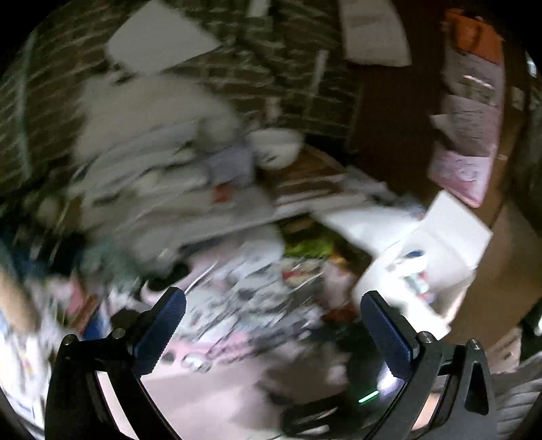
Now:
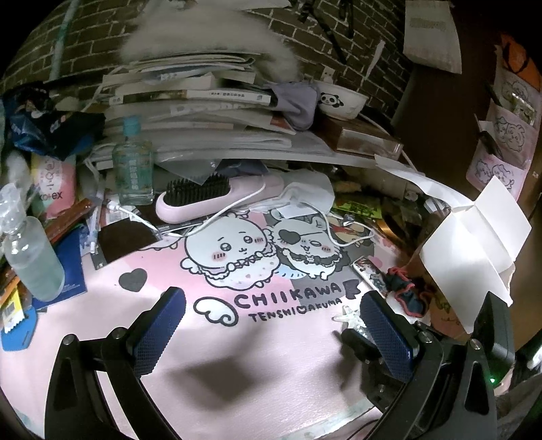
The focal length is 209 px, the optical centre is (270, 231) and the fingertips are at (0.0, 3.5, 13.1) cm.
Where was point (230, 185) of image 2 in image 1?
[193, 263]
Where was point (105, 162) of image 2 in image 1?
[96, 264]
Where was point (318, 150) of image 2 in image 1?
[257, 214]
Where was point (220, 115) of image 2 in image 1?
[167, 207]
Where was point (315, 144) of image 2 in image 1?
[254, 207]
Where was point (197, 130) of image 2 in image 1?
[154, 225]
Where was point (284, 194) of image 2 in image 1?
[238, 254]
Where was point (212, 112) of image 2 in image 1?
[161, 206]
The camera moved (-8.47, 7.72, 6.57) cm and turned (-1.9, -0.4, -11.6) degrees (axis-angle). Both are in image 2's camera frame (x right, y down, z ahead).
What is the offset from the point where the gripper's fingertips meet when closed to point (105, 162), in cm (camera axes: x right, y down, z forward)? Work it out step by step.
Match in image 1: (96, 264)
Lens distortion: too large to triangulate
Depth by eye ~ 20.0 cm
Right of the camera ~ -21.7 cm
Down from the camera ~ -9.0 cm
From the fingertips = (right, down, depth) - fingertips = (-21.7, -9.0, 20.0) - (0.0, 3.5, 13.1) = (-21.7, -12.5, 6.9) cm
Between the fingers? no
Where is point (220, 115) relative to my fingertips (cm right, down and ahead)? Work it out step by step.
Match in image 1: (167, 207)
Lens distortion: too large to triangulate
Depth by eye ~ 24.7 cm
Right of the camera ~ -6.9 cm
Down from the camera ~ -15.8 cm
From the fingertips = (right, down, depth) - fingertips = (-6.9, -15.8, 24.7) - (0.0, 3.5, 13.1) = (-6.9, -19.3, 11.6) cm
Between the fingers? no
